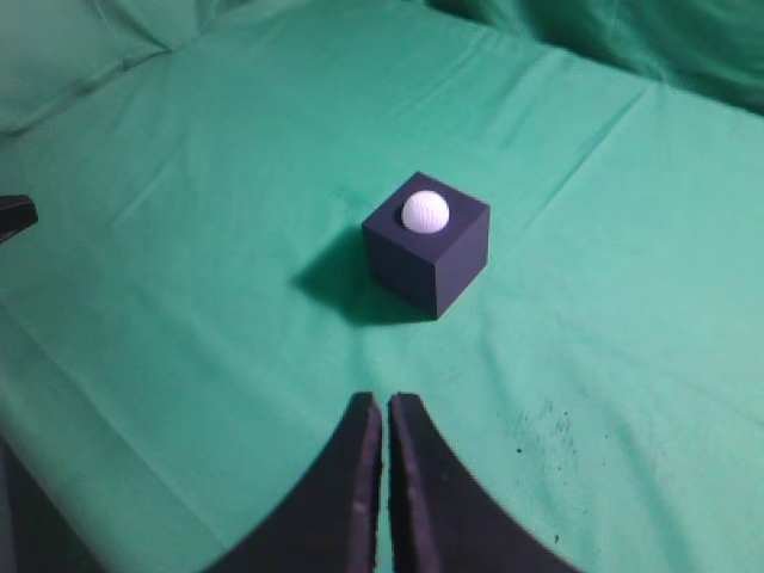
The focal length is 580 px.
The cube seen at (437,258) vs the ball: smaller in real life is the ball.
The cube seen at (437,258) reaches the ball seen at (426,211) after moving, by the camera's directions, 0.7 cm to the left, 3.9 cm up and 2.0 cm forward.
